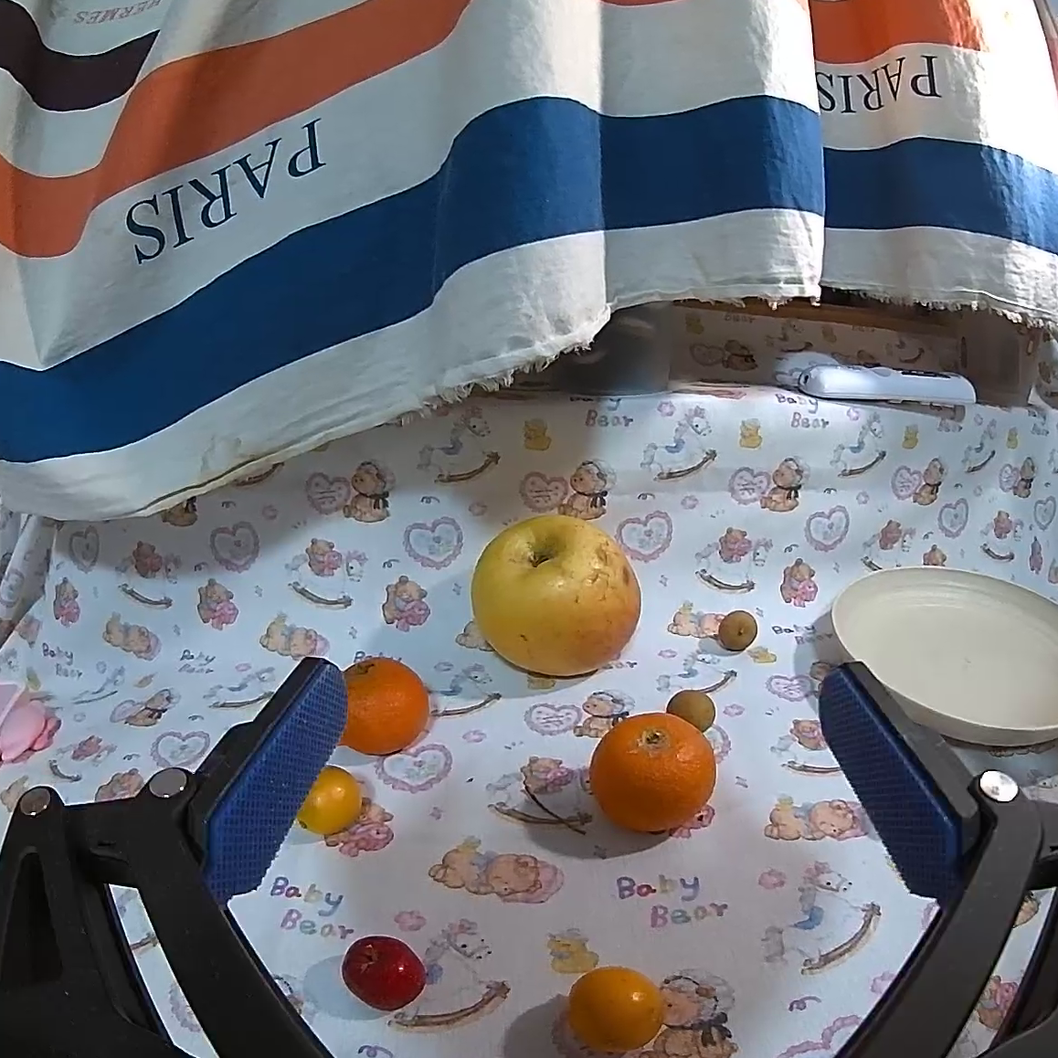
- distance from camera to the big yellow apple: 27 cm
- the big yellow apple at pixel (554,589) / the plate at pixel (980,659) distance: 27 cm
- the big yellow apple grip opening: 8 cm
